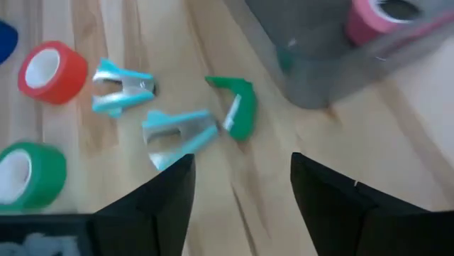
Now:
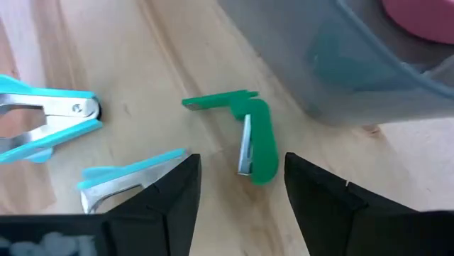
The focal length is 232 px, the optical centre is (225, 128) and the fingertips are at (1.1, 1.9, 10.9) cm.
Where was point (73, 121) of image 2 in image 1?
[138, 92]
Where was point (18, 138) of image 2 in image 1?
[106, 97]
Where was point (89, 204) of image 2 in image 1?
[146, 137]
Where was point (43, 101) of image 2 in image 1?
[123, 78]
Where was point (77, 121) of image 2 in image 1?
[140, 92]
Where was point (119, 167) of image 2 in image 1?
[167, 116]
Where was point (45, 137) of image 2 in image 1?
[120, 99]
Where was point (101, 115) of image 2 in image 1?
[155, 90]
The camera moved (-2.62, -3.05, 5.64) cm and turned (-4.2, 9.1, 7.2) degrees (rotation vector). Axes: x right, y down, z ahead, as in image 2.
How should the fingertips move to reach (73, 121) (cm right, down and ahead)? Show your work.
Same point in image 1: (138, 92)
Lens distortion: small
Without the rotation = (138, 92) rotated by (4.2, -9.1, -7.2) degrees = (86, 86)
Parallax in y = 86 - 121 = -35 px
Pixels from centre = 86 - 128 = -42 px
Depth = (focal length × move down - pixels from centre × move ahead) / parallax = (232 × (-3.05) - (-42) × 5.64) / (-35) = (-707.6 - (-236.88)) / (-35) = -470.72 / (-35) = 13.4 cm
Right of the camera = (x - centre x) × depth / focal length = (73 - 225) × 13.4 / 232 = -8.8 cm
Down from the camera = (y - centre y) × depth / focal length = (121 - 128) × 13.4 / 232 = -0.4 cm
From the fingertips = (right, down, depth) - fingertips = (-8.8, -0.4, 13.4) - (1.1, 1.9, 10.9) = (-9.9, -2.3, 2.5) cm
Between the fingers? no
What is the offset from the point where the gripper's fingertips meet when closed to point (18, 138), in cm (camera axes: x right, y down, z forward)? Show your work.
Same point in image 1: (106, 97)
Lens distortion: small
Without the rotation = (106, 97) rotated by (4.2, -9.1, -7.2) degrees = (49, 95)
Parallax in y = 95 - 138 = -43 px
Pixels from centre = 95 - 128 = -33 px
Depth = (focal length × move down - pixels from centre × move ahead) / parallax = (232 × (-3.05) - (-33) × 5.64) / (-43) = (-707.6 - (-186.12)) / (-43) = -521.48 / (-43) = 12.1 cm
Right of the camera = (x - centre x) × depth / focal length = (18 - 225) × 12.1 / 232 = -10.8 cm
Down from the camera = (y - centre y) × depth / focal length = (138 - 128) × 12.1 / 232 = 0.5 cm
From the fingertips = (right, down, depth) - fingertips = (-10.8, 0.5, 12.1) - (1.1, 1.9, 10.9) = (-11.9, -1.4, 1.2) cm
Between the fingers? no
